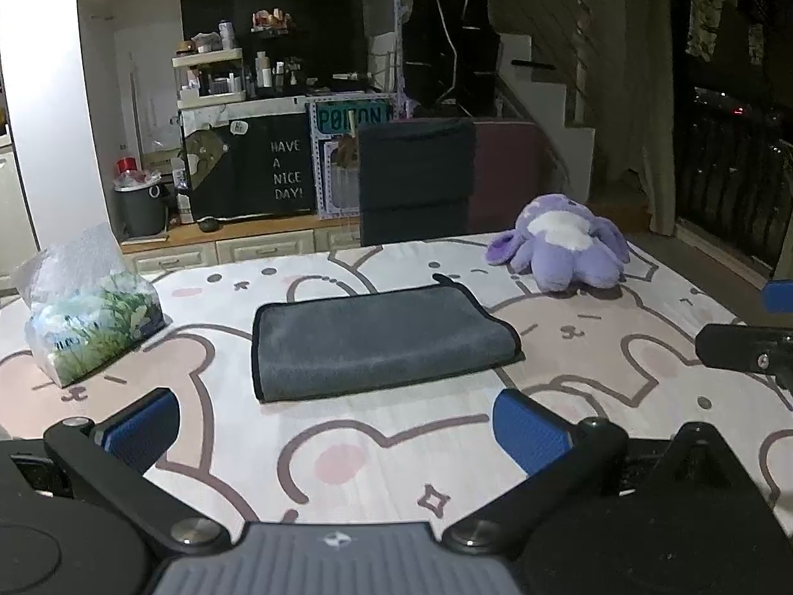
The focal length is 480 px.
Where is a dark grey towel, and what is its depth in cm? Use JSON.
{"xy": [328, 347], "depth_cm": 54.4}
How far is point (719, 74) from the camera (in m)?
1.984
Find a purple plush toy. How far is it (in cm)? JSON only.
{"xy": [558, 238], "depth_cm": 66.2}
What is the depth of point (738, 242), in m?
2.149
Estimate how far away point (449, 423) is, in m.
0.446
